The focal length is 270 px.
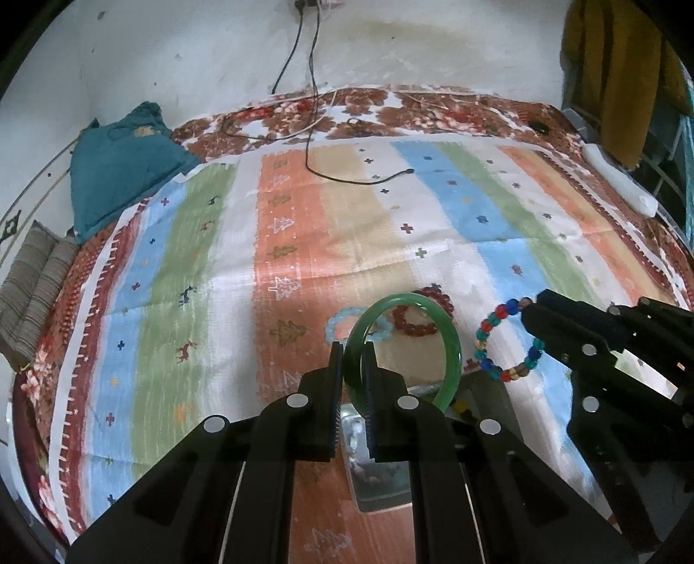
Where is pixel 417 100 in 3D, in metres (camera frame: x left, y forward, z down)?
(-0.228, 0.731, -0.633)

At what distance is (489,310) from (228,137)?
0.804 m

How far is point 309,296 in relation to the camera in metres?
0.327

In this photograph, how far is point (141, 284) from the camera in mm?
342

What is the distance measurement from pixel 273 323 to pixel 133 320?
9.28 inches

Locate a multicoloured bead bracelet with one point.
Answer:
[490, 323]

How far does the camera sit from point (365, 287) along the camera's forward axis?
336 millimetres

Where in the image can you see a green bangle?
[451,347]

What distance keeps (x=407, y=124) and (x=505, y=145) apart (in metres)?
0.317

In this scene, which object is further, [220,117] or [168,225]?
[220,117]

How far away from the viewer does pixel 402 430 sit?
0.069 metres

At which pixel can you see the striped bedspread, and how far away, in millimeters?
(268,243), 385 millimeters

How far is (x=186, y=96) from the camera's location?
0.643m

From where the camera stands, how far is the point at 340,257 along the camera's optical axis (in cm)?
36.6

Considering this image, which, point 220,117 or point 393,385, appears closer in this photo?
point 393,385

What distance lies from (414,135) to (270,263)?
1.821 feet

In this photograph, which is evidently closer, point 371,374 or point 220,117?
point 371,374

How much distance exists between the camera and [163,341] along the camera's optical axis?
0.284 metres

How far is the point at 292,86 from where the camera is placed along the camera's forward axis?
732 millimetres

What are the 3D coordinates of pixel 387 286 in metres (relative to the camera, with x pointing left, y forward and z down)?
(-0.046, 0.337, 0.001)
